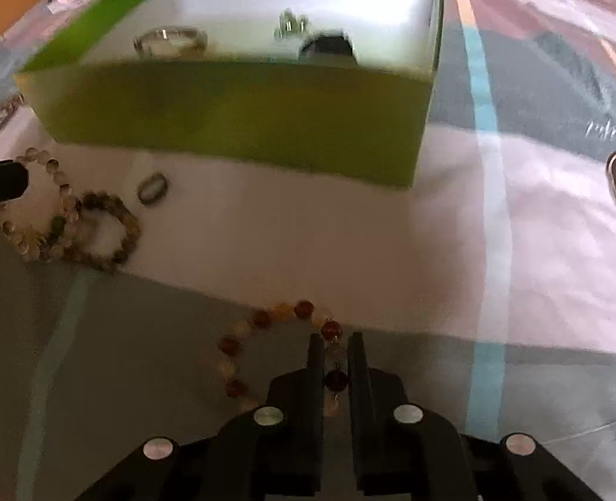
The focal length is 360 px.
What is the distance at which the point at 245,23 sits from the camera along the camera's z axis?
0.937 feet

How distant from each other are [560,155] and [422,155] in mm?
98

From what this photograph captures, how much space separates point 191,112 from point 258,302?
103 millimetres

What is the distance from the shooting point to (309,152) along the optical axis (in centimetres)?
17.9

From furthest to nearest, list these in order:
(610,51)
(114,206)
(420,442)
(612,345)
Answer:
(610,51) > (114,206) > (612,345) > (420,442)

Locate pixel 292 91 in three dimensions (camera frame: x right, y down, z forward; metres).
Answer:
(-0.008, -0.068, 0.146)

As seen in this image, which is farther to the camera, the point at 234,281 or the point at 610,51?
the point at 610,51

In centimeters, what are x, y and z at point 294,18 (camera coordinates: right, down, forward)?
(-1.5, -18.9, 25.4)

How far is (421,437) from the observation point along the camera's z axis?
68mm

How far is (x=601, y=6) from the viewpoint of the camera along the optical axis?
13.25 inches

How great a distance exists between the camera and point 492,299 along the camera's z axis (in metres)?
0.152

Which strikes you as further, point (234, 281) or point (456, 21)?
point (456, 21)

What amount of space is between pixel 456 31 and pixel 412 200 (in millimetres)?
204

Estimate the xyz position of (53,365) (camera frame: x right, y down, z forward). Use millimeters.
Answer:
(-137, 60, 152)

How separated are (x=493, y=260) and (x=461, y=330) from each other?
4.0 centimetres

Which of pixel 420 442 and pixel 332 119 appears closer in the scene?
pixel 420 442

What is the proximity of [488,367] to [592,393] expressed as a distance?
0.061 meters

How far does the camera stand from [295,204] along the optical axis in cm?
18.4

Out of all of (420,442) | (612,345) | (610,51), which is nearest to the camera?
(420,442)

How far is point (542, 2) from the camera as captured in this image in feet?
1.021

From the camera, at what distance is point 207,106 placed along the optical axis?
6.56 inches

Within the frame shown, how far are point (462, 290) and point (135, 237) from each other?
0.170m

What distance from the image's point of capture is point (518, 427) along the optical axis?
123 millimetres
